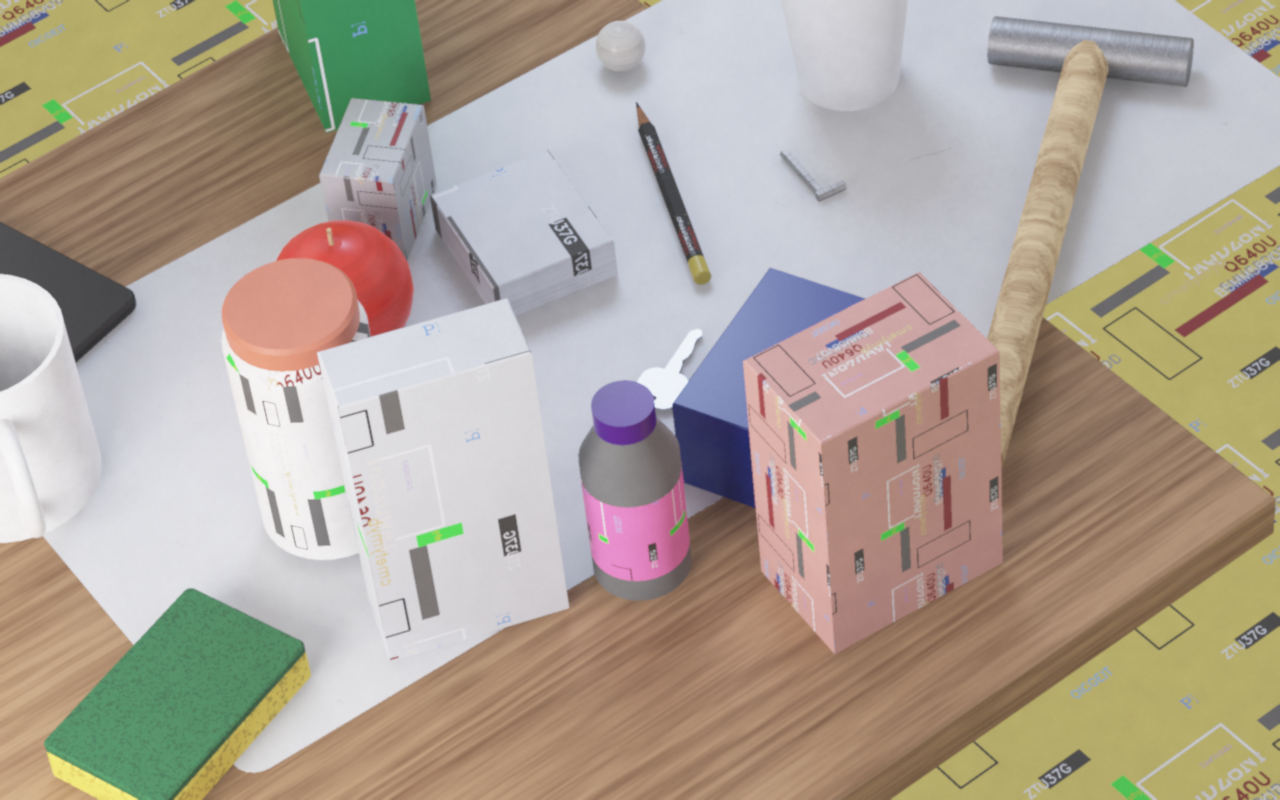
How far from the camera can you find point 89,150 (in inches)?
80.21

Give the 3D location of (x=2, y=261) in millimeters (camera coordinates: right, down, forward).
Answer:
(-345, -75, 1968)

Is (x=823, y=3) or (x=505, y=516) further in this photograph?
(x=823, y=3)

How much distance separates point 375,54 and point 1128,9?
424mm

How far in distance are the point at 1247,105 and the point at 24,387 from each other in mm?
684

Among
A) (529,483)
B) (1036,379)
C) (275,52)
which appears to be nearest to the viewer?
(529,483)

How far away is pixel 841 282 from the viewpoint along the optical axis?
75.48 inches

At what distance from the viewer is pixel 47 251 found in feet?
6.466

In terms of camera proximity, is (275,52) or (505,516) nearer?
(505,516)

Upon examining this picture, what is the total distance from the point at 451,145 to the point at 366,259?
170mm

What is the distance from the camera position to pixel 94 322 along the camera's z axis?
193.0 cm

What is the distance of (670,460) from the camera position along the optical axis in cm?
172.6

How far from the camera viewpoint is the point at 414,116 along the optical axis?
1945 millimetres

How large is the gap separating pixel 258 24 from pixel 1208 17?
2.984ft

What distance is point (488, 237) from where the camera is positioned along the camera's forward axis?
1924mm

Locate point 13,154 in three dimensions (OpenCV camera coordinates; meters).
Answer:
(-0.589, -0.231, 3.423)

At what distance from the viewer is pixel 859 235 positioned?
194.0cm
